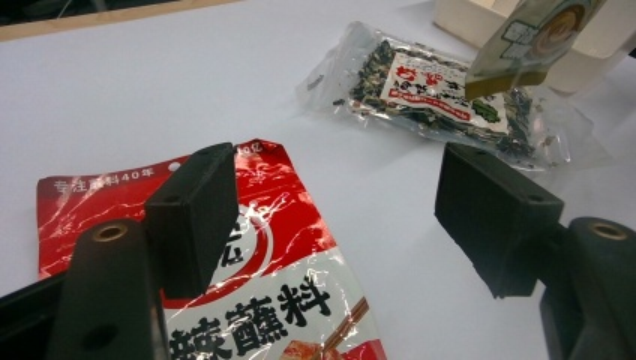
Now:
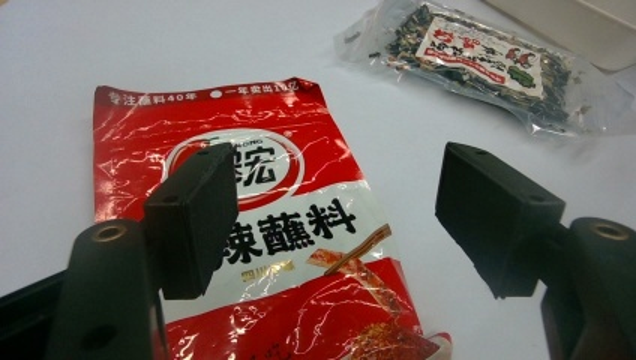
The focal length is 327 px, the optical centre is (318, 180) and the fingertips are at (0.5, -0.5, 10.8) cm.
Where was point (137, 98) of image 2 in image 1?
[88, 182]
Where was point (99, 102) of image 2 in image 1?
[43, 196]
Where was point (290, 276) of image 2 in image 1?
out of view
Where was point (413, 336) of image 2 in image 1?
out of view
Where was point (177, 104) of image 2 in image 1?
[132, 183]
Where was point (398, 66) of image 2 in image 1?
[363, 112]
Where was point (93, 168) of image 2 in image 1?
[38, 273]
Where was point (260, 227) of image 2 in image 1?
[228, 320]
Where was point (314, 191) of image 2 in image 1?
[284, 268]
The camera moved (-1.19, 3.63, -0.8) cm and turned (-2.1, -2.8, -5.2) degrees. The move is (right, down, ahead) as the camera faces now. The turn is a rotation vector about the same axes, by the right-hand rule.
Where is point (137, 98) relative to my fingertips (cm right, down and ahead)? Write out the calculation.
Match in image 1: (88, 182)
Lens distortion: small
With the camera's turn undone = (88, 182) rotated by (2.1, 2.8, 5.2) degrees = (112, 151)
Shift in y = 151 − 98 = 53 px
Pixels from centre = 151 − 180 = -29 px
Depth = (focal length × move down − pixels from centre × move ahead) / shift = (327 × 3.63 − (-29) × (-0.8)) / 53 = (1187.01 − 23.2) / 53 = 1163.81 / 53 = 22.0 cm
Right of the camera = (x − centre x) × depth / focal length = (137 − 318) × 22.0 / 327 = -12.2 cm
Down from the camera = (y − centre y) × depth / focal length = (98 − 180) × 22.0 / 327 = -5.5 cm
Offset = (right, down, depth) − fingertips = (-12.2, -5.5, 22.0) − (0.5, -0.5, 10.8) = (-12.7, -5.0, 11.2) cm
If I closed now, would that point be between the fingertips? no
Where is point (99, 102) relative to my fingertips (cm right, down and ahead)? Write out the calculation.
Match in image 1: (43, 196)
Lens distortion: small
With the camera's turn undone = (43, 196) rotated by (2.1, 2.8, 5.2) degrees = (69, 160)
Shift in y = 160 − 102 = 58 px
Pixels from centre = 160 − 180 = -20 px
Depth = (focal length × move down − pixels from centre × move ahead) / shift = (327 × 3.63 − (-20) × (-0.8)) / 58 = (1187.01 − 16) / 58 = 1171.01 / 58 = 20.2 cm
Right of the camera = (x − centre x) × depth / focal length = (99 − 318) × 20.2 / 327 = -13.5 cm
Down from the camera = (y − centre y) × depth / focal length = (102 − 180) × 20.2 / 327 = -4.8 cm
Offset = (right, down, depth) − fingertips = (-13.5, -4.8, 20.2) − (0.5, -0.5, 10.8) = (-14.0, -4.3, 9.4) cm
If I closed now, would that point be between the fingertips? no
